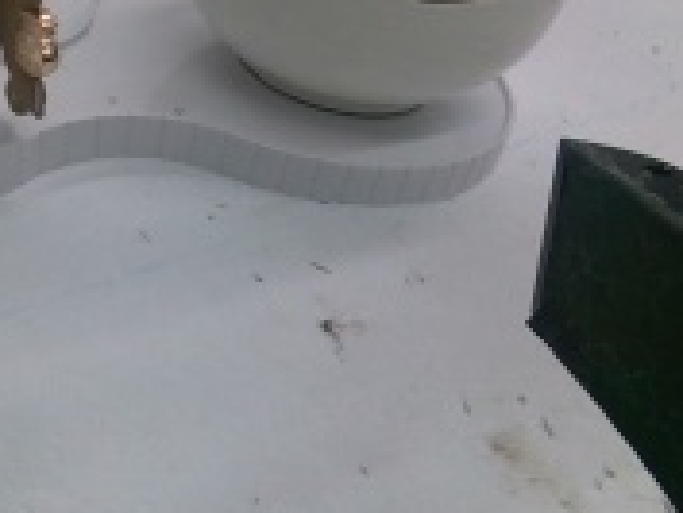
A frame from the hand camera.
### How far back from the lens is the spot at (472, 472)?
The camera is 205 mm from the spot at (472, 472).

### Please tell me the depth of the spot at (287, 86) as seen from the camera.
Close to 278 mm.

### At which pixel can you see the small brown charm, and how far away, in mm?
(21, 21), 202 mm

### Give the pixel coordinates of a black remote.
No black remote in view, so I can't say.

